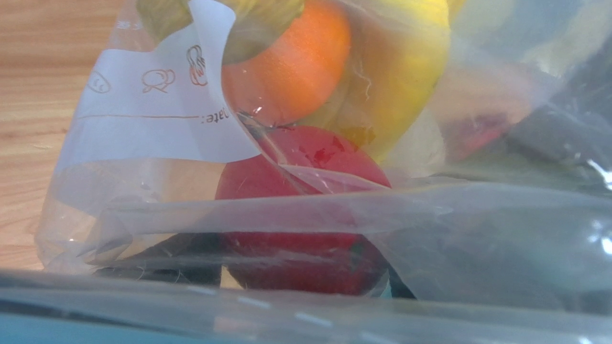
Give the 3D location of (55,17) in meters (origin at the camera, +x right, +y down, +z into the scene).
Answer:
(-0.227, -0.141, 0.274)

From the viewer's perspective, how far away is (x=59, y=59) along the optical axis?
0.908 feet

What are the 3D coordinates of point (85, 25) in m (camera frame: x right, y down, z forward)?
(-0.209, -0.139, 0.285)

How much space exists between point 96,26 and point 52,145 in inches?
4.63

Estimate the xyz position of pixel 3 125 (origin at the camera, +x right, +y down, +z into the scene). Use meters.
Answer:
(-0.260, -0.042, 0.261)

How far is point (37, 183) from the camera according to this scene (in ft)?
0.896

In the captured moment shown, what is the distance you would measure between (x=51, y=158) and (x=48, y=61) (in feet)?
0.283

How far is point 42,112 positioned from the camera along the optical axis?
273 mm

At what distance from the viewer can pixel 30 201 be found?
271 mm

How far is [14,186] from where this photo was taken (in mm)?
266

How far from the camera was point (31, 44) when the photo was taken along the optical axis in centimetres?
26.7

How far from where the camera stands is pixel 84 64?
11.27 inches

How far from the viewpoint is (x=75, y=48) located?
0.282 m

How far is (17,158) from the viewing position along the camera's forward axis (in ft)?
0.873
